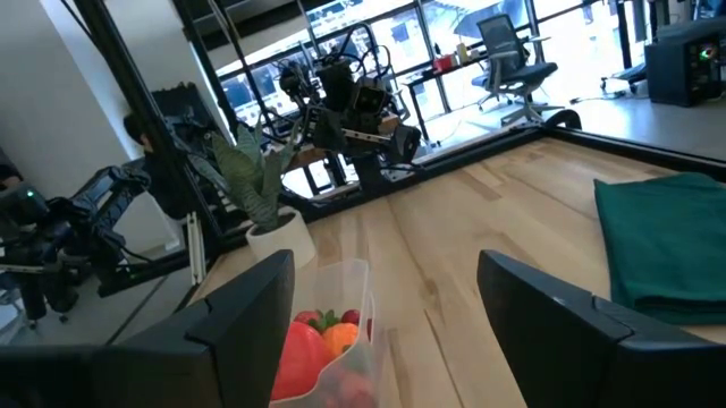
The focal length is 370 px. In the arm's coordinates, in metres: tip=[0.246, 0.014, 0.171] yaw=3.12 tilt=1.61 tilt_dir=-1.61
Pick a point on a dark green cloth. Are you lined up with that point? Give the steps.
Dark green cloth: pixel (661, 213)
Spot straight below the gripper: below the image
Error right in the image ≈ 0.257 m
Error up in the image ≈ 0.259 m
Image right, in the arm's axes = (cos(yaw), sin(yaw)) = (cos(3.12), sin(3.12)) = (-1.000, 0.022)
Image up, in the arm's axes = (-sin(yaw), cos(yaw)) = (-0.022, -1.000)
Move = error right × image right + error up × image up = 0.257 × (-1.000, 0.022) + 0.259 × (-0.022, -1.000) = (-0.263, -0.253) m
Target = tip + move = (0.246, 0.014) + (-0.263, -0.253) = (-0.017, -0.239) m
Distance to move = √((-0.263)² + (-0.253)²) = 0.365 m
Lined up (within 0.02 m)? 0.365 ≥ 0.02, so no
